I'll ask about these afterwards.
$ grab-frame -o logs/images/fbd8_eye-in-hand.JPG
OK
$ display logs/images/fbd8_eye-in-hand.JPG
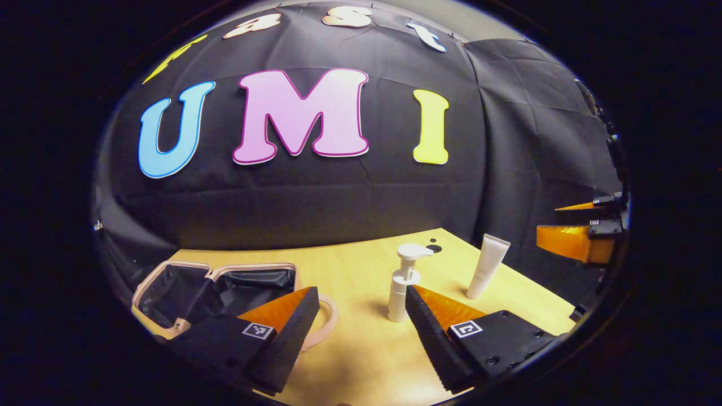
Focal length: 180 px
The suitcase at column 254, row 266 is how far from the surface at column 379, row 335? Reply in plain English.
It's about 32.0 centimeters.
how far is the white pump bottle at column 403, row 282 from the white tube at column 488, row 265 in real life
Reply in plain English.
Roughly 18.1 centimeters.
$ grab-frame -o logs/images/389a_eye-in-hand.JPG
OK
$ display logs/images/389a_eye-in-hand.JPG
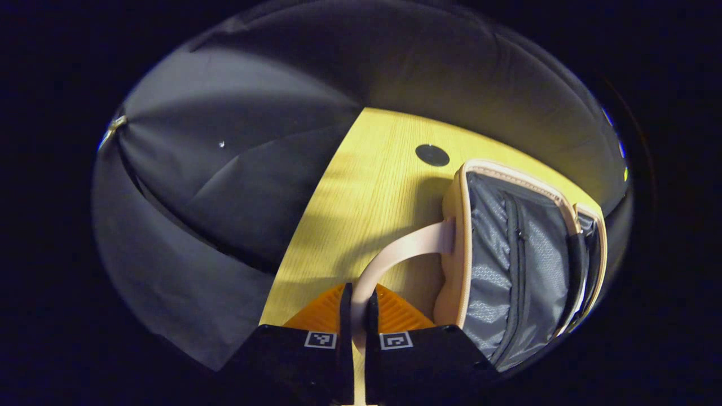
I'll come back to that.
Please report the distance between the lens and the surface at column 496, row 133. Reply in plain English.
The surface at column 496, row 133 sits about 27.0 centimeters away.
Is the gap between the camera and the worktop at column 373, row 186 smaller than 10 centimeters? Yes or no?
no
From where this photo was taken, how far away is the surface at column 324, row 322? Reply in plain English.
The surface at column 324, row 322 sits about 7.9 centimeters away.
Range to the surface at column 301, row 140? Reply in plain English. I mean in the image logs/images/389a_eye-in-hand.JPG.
It's 30.6 centimeters away.
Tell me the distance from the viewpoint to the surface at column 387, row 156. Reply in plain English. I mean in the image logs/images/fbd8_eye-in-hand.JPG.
Close to 51.0 centimeters.
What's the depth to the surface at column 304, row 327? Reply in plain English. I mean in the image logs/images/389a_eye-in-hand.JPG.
About 7.2 centimeters.
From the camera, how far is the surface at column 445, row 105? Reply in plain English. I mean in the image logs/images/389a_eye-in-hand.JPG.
24.8 centimeters from the camera.
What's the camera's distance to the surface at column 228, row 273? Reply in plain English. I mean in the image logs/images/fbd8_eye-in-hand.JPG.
Somewhere near 32.1 centimeters.
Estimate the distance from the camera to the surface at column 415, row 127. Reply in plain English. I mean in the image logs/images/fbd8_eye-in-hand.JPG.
About 50.7 centimeters from the camera.
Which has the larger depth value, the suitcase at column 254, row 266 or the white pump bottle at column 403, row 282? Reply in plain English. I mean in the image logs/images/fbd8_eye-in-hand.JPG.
The suitcase sits farther back.
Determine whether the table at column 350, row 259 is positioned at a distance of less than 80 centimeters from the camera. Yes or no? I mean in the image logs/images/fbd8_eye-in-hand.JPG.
yes
